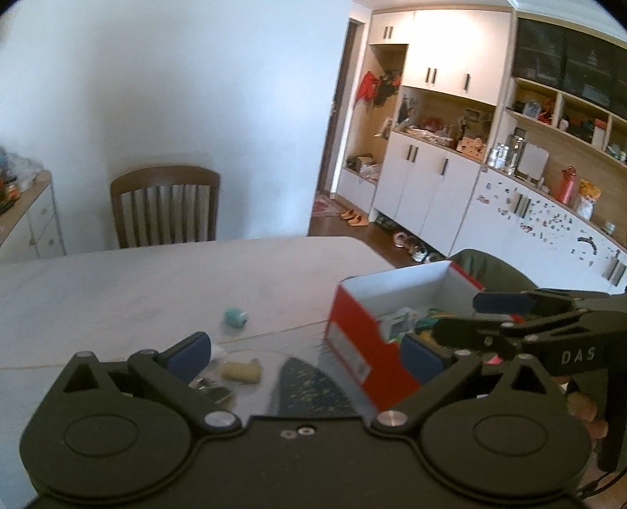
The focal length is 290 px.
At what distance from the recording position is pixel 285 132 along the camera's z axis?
124.5cm

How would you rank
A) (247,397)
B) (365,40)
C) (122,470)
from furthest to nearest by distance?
(365,40) > (247,397) > (122,470)

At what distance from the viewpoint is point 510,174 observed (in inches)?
65.34

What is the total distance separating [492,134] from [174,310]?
218.0 cm

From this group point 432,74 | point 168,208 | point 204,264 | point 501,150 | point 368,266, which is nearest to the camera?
point 204,264

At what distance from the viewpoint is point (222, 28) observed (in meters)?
0.835

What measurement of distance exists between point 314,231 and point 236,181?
132.6cm

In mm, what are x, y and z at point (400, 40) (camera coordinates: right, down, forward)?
(857, -2113, 2019)

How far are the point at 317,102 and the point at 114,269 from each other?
1149mm

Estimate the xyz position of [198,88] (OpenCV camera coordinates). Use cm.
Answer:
(-44.1, -71.8, 95.3)

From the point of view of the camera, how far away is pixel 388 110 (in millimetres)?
2690

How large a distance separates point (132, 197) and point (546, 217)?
7.309 feet

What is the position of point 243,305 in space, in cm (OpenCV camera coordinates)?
(-11.1, 6.6, 48.9)

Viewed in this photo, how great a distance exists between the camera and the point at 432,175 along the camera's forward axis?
7.014 feet

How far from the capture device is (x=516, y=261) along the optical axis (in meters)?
1.615

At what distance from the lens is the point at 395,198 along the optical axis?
2535 mm

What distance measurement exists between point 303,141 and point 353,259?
860 mm

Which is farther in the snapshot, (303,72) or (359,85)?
(359,85)

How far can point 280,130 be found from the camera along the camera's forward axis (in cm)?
122.7

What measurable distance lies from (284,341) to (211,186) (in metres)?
0.855

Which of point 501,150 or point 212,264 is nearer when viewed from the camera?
point 212,264

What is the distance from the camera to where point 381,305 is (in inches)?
19.32

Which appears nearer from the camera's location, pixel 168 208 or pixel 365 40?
pixel 168 208
